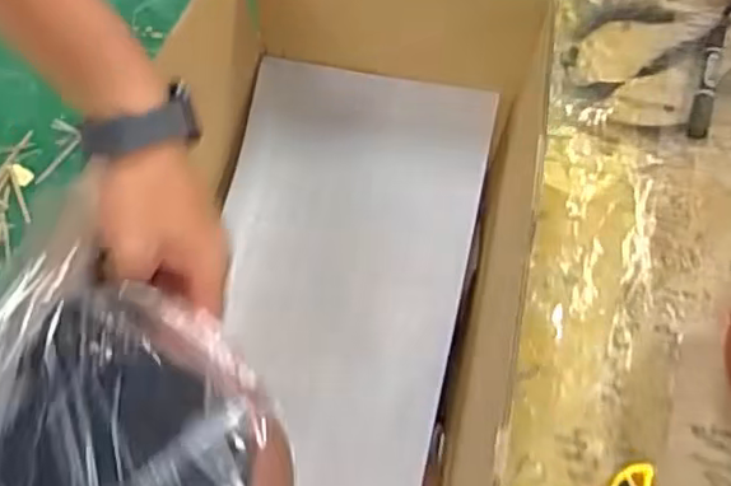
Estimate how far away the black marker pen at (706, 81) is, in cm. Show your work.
Edges: (720, 23), (696, 139)
Physical size parallel to the image plane: about 12.6 cm
Size in the image = sqrt((720 - 696)^2 + (139 - 23)^2) = 118 px
Focal length: about 790 px
Distance from the camera = focal length * physical size / size in the image = 790 * 12.6 / 118 = 84.4 cm
